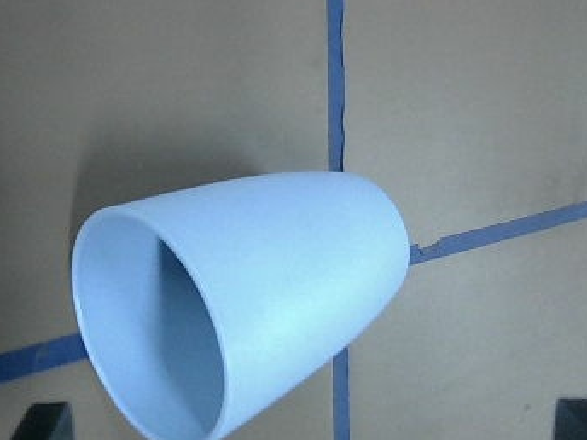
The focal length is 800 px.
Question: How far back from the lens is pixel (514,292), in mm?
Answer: 453 millimetres

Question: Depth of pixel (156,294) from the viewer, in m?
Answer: 0.277 metres

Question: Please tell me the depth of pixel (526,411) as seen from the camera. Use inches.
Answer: 18.8 inches

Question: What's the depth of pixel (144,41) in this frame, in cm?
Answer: 28.0 centimetres

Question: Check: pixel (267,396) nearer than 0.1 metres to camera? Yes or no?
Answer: No

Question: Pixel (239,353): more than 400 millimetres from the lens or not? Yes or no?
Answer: No

